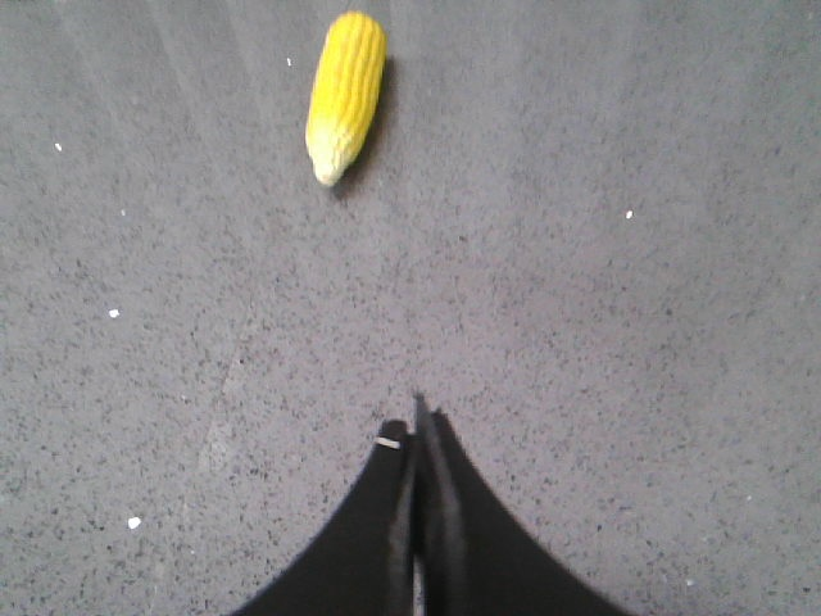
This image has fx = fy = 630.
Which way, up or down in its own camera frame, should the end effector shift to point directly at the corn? up
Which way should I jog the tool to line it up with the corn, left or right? left
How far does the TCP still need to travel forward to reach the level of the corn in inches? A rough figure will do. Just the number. 15
